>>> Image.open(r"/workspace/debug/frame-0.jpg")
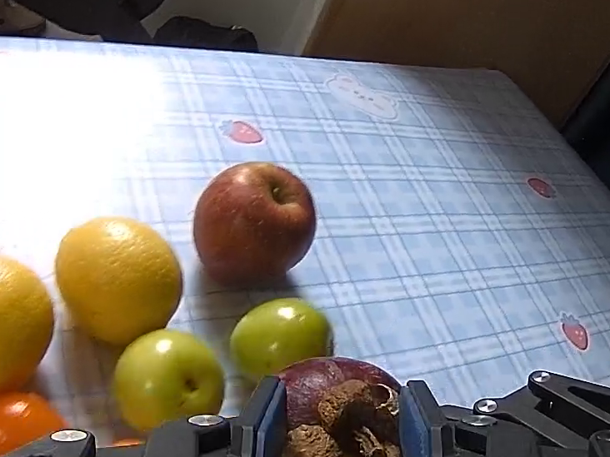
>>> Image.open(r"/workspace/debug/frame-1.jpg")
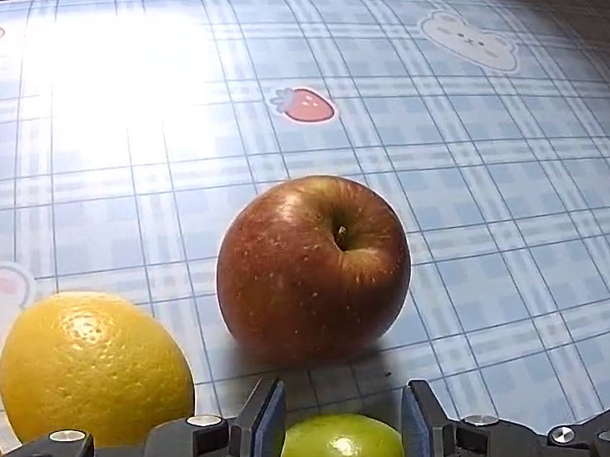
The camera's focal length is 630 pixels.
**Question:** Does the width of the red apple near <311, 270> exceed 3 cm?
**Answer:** Yes

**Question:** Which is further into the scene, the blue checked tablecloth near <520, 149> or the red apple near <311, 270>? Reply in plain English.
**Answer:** The blue checked tablecloth lies farther out.

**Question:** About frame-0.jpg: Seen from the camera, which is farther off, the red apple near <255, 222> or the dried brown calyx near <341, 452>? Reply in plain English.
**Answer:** That's the red apple.

